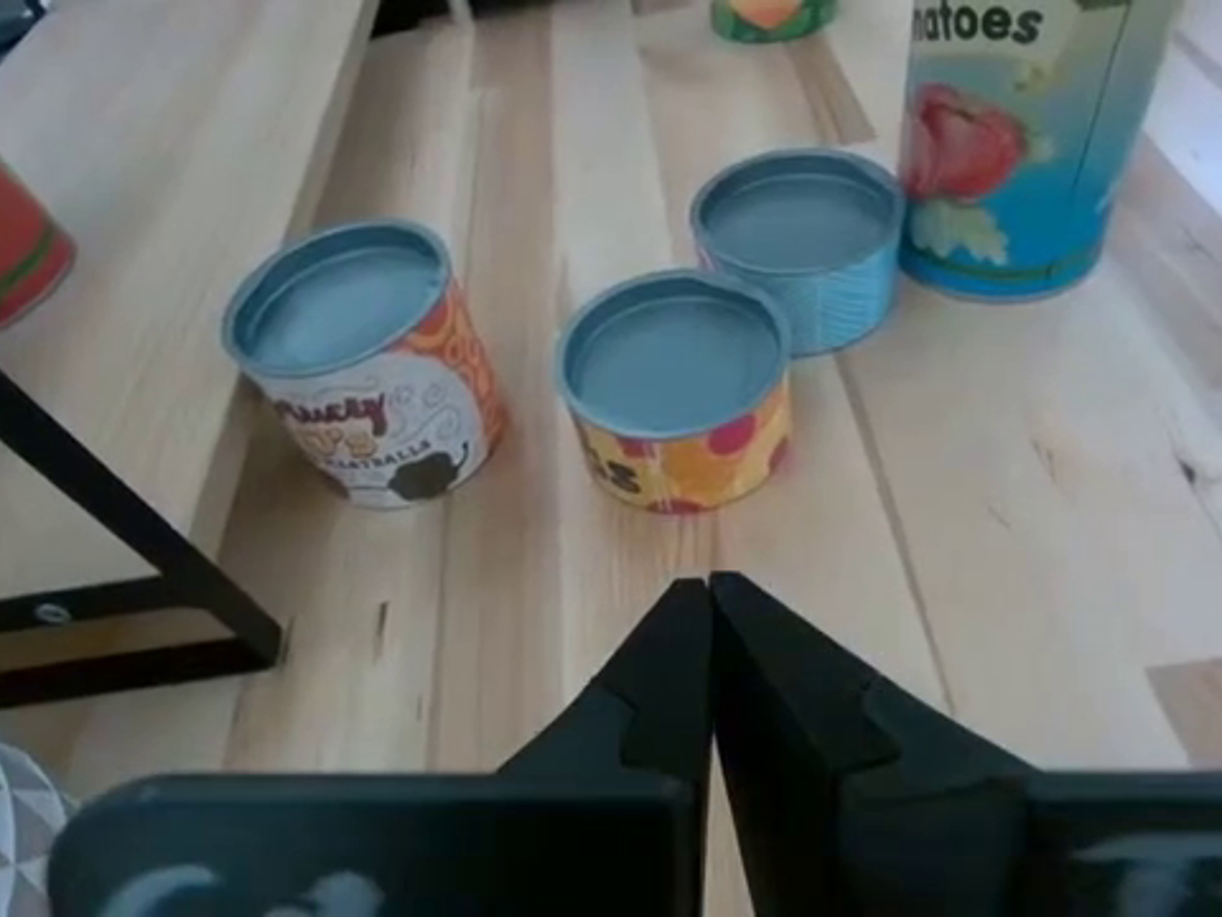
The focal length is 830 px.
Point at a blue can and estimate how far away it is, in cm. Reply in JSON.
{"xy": [798, 215], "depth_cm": 25.9}
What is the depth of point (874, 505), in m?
0.221
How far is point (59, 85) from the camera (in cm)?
37.8
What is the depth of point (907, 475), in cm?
22.5
